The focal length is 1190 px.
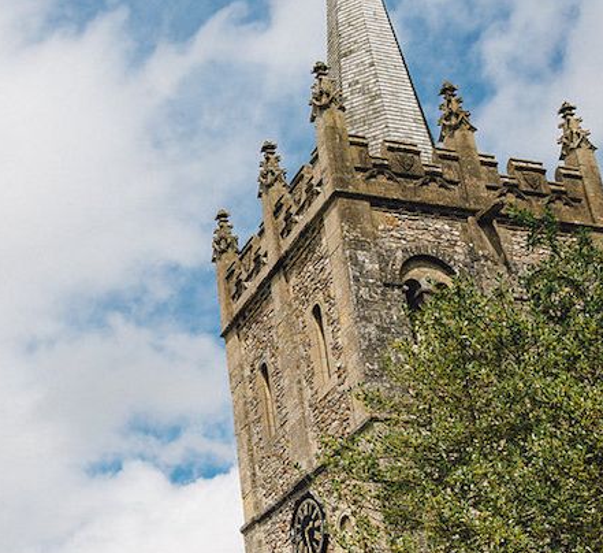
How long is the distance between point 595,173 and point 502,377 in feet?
41.5

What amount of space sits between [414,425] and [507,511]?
2740mm

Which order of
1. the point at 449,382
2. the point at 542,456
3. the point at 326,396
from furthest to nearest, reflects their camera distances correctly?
the point at 326,396
the point at 449,382
the point at 542,456

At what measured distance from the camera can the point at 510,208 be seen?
837 inches

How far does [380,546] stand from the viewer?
18067mm

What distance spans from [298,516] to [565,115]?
439 inches

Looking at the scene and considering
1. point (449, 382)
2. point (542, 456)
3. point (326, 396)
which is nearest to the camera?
point (542, 456)

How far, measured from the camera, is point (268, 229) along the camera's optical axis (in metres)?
25.3

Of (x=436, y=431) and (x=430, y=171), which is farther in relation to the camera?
(x=430, y=171)

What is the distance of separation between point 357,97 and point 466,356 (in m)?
12.8

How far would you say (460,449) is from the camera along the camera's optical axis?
46.4 ft

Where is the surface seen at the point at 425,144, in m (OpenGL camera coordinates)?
(2.70, 2.87, -26.09)

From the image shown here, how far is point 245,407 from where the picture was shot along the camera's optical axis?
25405mm

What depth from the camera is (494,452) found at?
13694 mm

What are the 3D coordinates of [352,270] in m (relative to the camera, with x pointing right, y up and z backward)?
(0.92, 0.11, -21.77)

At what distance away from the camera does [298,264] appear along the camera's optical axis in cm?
2389

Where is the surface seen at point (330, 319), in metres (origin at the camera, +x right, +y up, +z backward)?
(0.54, -0.81, -22.28)

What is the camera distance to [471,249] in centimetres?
2341

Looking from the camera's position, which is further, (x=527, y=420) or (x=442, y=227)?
(x=442, y=227)

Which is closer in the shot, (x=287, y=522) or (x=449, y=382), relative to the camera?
(x=449, y=382)

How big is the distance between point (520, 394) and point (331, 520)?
778cm

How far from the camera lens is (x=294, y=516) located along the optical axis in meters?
22.3

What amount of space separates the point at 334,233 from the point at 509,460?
9.90 metres
